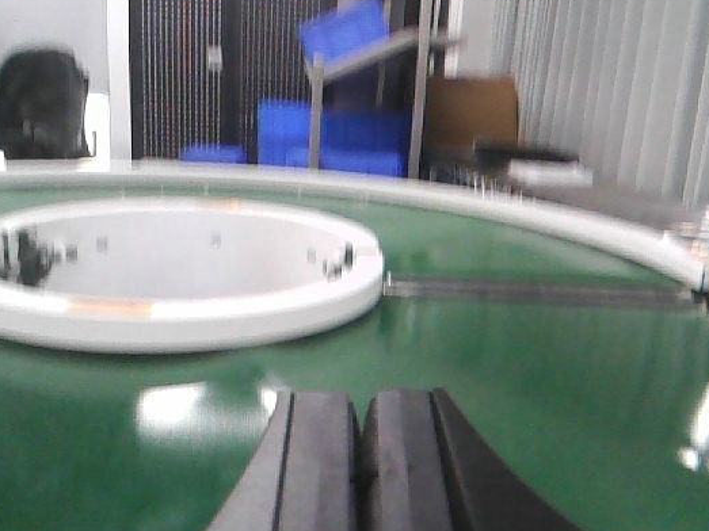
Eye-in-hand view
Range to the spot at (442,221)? 1.47 m
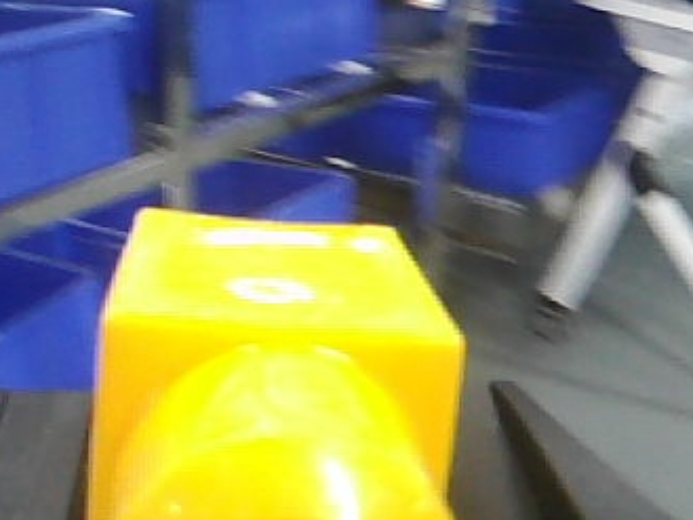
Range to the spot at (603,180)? 2.09 m
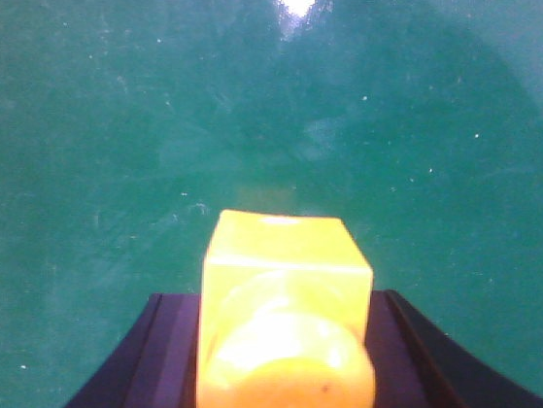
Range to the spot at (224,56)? 0.19 m
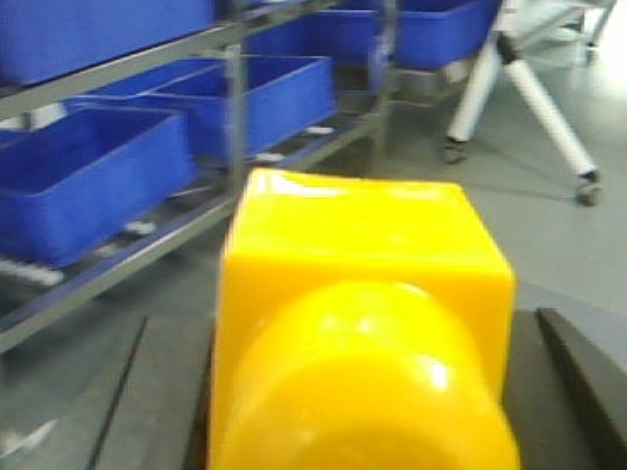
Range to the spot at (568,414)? 0.09 m
